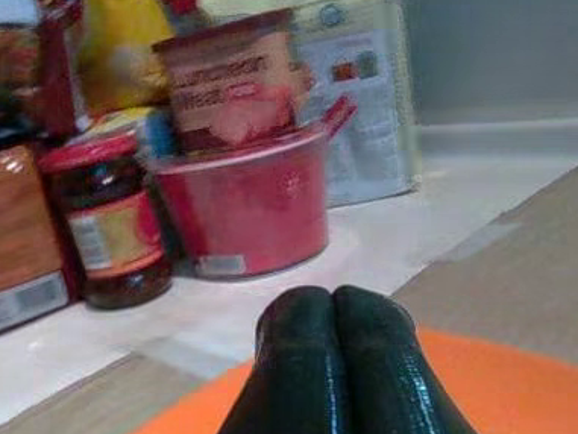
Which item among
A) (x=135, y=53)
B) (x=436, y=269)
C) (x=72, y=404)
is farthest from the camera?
(x=135, y=53)

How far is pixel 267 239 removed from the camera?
41.6 centimetres

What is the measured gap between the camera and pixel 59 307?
0.430 metres

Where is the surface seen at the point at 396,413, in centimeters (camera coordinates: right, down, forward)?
(1.2, 2.1, 6.5)

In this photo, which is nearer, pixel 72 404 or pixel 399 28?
pixel 72 404

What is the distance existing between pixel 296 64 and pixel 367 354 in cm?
37.5

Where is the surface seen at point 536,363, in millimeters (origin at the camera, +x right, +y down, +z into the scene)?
(94, 56, 230)

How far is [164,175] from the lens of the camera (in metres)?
0.415

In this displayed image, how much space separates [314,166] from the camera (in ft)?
1.403

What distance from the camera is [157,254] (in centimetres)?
42.3

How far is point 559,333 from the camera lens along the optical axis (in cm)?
27.4

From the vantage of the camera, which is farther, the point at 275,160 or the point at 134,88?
the point at 134,88

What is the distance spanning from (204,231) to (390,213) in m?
0.172

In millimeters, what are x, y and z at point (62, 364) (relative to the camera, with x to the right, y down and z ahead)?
(-130, 85, 345)

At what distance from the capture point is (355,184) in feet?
1.801

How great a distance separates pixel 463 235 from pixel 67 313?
28.2 centimetres

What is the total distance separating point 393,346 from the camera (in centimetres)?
7.7

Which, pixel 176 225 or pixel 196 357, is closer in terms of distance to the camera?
pixel 196 357

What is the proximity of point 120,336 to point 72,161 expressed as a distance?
11.3 centimetres

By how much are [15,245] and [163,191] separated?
0.339 ft

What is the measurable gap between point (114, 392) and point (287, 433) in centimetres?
26.1

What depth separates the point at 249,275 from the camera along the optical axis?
0.424 m

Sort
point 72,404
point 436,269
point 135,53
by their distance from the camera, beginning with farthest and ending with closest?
point 135,53 → point 436,269 → point 72,404
